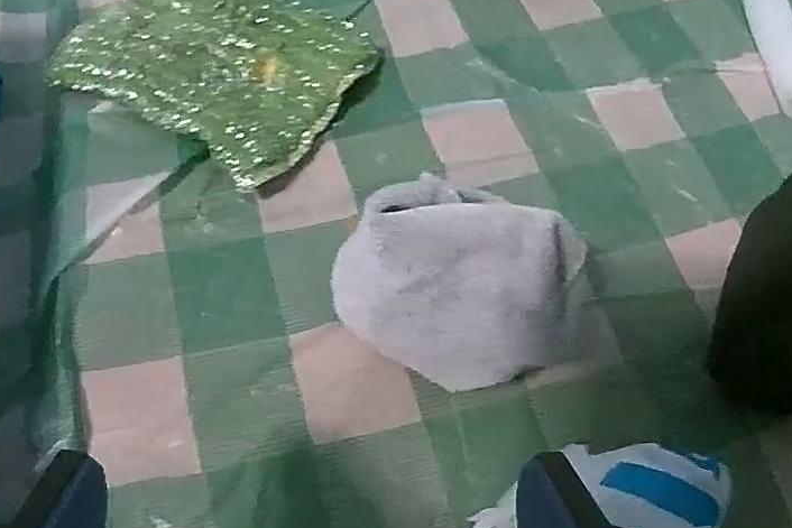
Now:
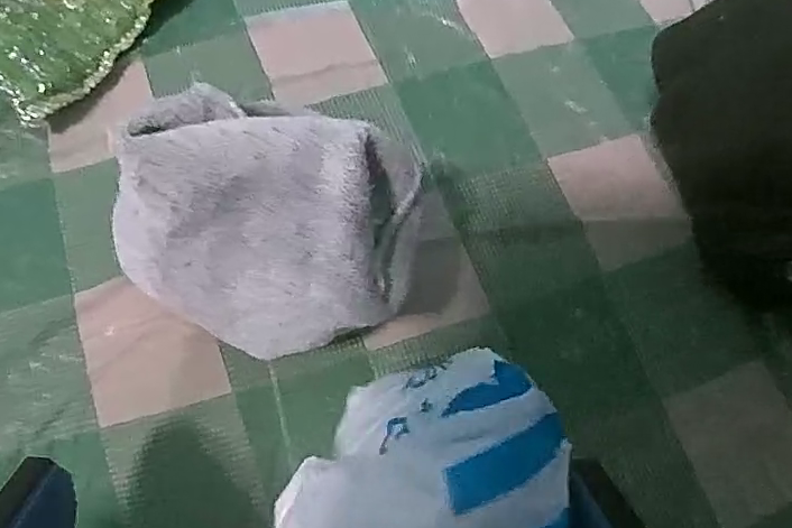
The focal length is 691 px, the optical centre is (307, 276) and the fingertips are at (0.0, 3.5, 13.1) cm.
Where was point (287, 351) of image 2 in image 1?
[474, 386]
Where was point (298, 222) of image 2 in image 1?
[502, 286]
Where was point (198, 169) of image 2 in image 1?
[430, 242]
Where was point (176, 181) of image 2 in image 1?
[414, 249]
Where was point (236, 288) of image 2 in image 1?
[446, 334]
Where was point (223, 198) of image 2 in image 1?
[448, 265]
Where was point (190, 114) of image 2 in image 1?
[424, 198]
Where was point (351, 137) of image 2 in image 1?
[545, 222]
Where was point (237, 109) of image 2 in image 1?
[455, 195]
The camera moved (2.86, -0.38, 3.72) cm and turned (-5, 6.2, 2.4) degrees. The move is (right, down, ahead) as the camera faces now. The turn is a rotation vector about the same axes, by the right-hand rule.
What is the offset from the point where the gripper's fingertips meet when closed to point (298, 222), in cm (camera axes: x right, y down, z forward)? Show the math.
In image 1: (502, 286)
Lens distortion: small
With the camera's turn undone = (502, 286) rotated by (5, -6.2, -2.4) degrees = (423, 220)
Parallax in x = 423 - 298 = 125 px
Pixels from centre = 423 - 307 = 116 px
Depth = (focal length * move right - pixels from centre * move ahead) / parallax = (691 * 2.86 - 116 * 3.72) / 125 = (1976.26 - 431.52) / 125 = 1544.74 / 125 = 12.4 cm
Right of the camera = (x - centre x) * depth / focal length = (298 - 307) * 12.4 / 691 = -0.2 cm
Down from the camera = (y - centre y) * depth / focal length = (222 - 276) * 12.4 / 691 = -1.0 cm
From the fingertips = (right, down, depth) - fingertips = (-0.2, -1.0, 12.4) - (0.0, 3.5, 13.1) = (-0.2, -4.5, -0.7) cm
If I closed now, would that point be between the fingertips? no
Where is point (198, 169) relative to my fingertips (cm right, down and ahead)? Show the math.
In image 1: (430, 242)
Lens distortion: small
With the camera's turn undone = (430, 242) rotated by (5, -6.2, -2.4) degrees = (352, 178)
Parallax in x = 352 - 198 = 154 px
Pixels from centre = 352 - 307 = 45 px
Depth = (focal length * move right - pixels from centre * move ahead) / parallax = (691 * 2.86 - 45 * 3.72) / 154 = (1976.26 - 167.4) / 154 = 1808.86 / 154 = 11.7 cm
Right of the camera = (x - centre x) * depth / focal length = (198 - 307) * 11.7 / 691 = -1.8 cm
Down from the camera = (y - centre y) * depth / focal length = (169 - 276) * 11.7 / 691 = -1.8 cm
From the fingertips = (right, down, depth) - fingertips = (-1.8, -1.8, 11.7) - (0.0, 3.5, 13.1) = (-1.8, -5.3, -1.4) cm
If I closed now, would that point be between the fingertips? no
